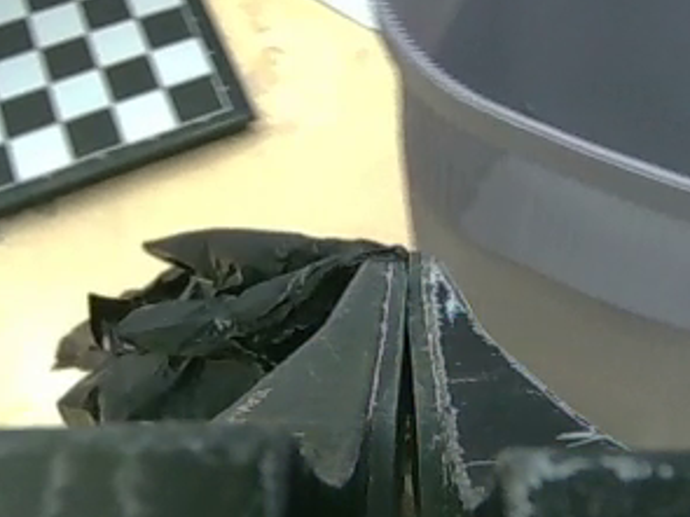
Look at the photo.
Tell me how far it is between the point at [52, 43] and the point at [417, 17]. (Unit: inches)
15.4
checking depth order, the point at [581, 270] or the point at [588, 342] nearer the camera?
point at [581, 270]
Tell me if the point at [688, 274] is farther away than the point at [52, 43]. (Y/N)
N
